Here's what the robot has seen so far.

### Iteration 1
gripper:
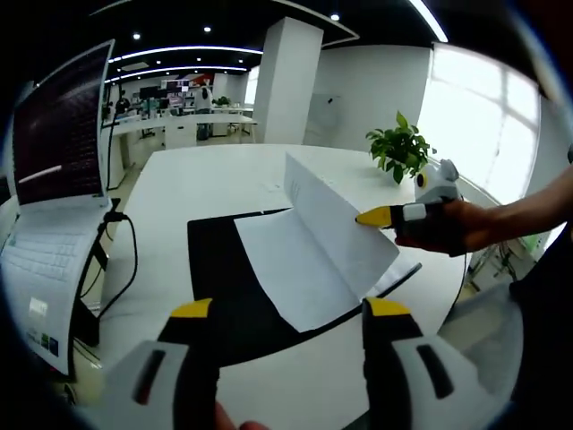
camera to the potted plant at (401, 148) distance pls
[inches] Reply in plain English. Somewhere near 31.8 inches.
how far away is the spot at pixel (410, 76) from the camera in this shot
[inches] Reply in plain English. I'd estimate 67.1 inches.
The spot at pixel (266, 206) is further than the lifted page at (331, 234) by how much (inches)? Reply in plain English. The spot at pixel (266, 206) sits 7.1 inches further back.

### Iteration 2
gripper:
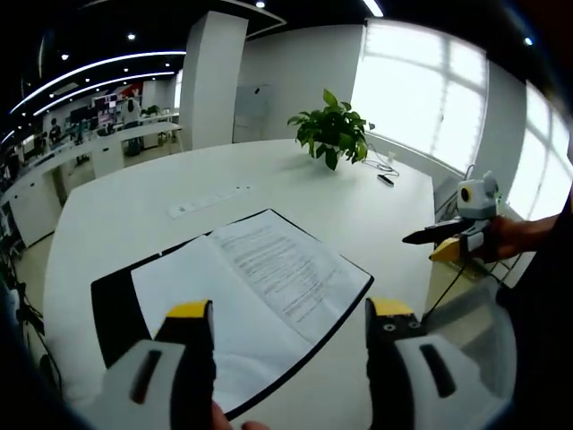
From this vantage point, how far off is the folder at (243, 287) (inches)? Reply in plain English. 11.3 inches.
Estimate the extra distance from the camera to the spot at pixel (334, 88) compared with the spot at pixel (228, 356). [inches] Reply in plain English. Looks like 76.3 inches.
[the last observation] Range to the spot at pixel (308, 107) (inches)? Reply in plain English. Looks like 97.2 inches.
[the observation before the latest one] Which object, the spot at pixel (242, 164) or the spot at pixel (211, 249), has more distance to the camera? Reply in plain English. The spot at pixel (242, 164) is more distant.

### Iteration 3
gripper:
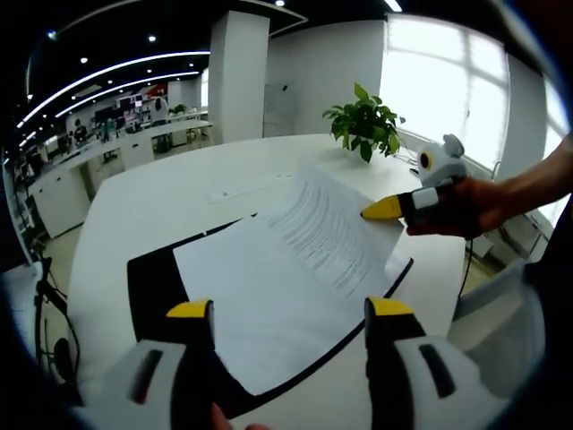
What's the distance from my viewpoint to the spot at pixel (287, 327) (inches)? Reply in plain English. About 8.5 inches from the camera.
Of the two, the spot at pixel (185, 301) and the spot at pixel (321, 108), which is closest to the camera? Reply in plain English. The nearer one is the spot at pixel (185, 301).
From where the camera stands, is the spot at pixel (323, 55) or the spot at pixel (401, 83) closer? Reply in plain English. It looks like the spot at pixel (401, 83) is nearer.
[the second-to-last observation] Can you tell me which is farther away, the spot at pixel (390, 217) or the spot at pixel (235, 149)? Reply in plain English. The spot at pixel (235, 149), it's more distant.
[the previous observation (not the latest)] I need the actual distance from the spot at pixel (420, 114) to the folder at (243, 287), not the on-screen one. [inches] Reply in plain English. roughly 98.5 inches

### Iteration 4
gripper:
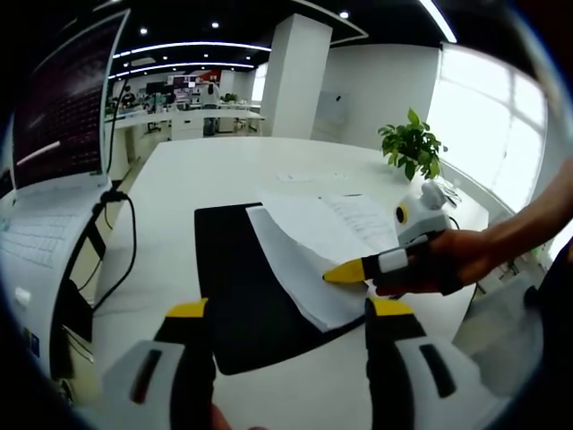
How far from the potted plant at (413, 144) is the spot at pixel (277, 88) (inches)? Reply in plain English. Roughly 93.4 inches in a straight line.
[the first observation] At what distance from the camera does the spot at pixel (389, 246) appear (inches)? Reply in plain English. Depth: 8.9 inches.
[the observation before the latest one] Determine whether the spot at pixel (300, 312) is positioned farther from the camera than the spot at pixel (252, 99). no
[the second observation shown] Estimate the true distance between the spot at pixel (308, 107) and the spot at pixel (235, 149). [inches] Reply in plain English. Around 78.4 inches, point to point.
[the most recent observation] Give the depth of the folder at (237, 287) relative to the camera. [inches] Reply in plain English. Around 9.6 inches.
